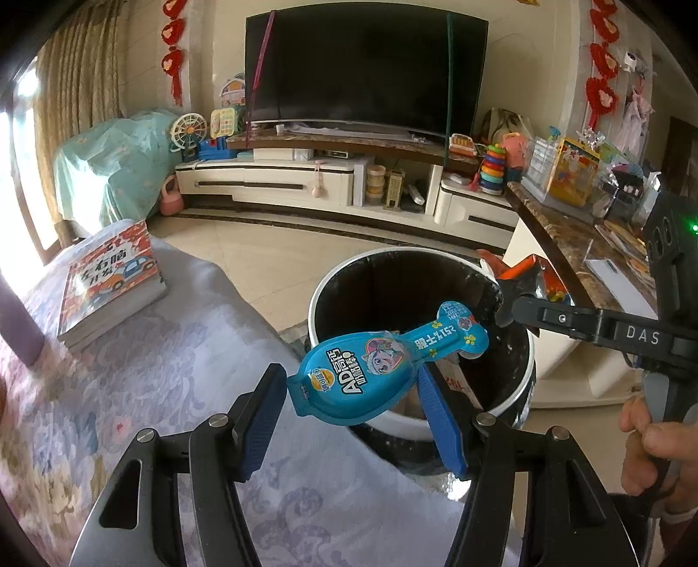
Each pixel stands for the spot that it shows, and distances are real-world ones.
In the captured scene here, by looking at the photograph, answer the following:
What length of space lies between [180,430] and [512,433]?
190mm

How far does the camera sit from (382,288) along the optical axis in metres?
0.277

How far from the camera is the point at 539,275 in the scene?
0.133m

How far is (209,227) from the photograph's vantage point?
1.234 metres

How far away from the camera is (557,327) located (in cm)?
11.6

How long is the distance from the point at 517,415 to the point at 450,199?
1082 mm

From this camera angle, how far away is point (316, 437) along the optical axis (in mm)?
151

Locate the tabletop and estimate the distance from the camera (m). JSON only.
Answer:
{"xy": [153, 371], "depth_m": 0.172}

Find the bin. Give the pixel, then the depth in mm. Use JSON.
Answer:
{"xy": [371, 302], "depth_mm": 278}

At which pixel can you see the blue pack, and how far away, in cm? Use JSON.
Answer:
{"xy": [375, 369], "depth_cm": 10.5}

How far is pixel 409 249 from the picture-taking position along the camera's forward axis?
10.71 inches

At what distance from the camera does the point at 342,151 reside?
1.126 metres

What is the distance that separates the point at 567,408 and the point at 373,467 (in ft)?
2.601

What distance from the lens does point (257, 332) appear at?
213 millimetres

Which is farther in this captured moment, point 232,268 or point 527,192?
point 232,268

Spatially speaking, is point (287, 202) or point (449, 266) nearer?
point (449, 266)

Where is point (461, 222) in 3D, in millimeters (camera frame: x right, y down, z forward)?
(484, -352, 1104)

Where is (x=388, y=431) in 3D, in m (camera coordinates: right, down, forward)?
(0.021, 0.078, 0.148)

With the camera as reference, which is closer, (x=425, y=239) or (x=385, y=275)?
(x=385, y=275)

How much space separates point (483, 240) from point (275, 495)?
1248mm
